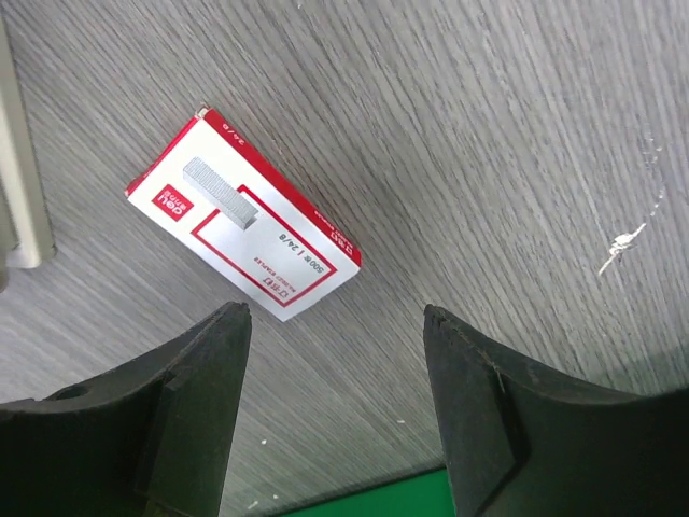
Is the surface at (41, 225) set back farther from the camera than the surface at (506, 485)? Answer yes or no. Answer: Yes.
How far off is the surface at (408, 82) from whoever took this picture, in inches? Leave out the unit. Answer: 4.8
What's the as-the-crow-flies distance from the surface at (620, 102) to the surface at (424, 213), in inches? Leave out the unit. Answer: 2.6
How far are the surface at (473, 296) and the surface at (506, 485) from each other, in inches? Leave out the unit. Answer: 3.8
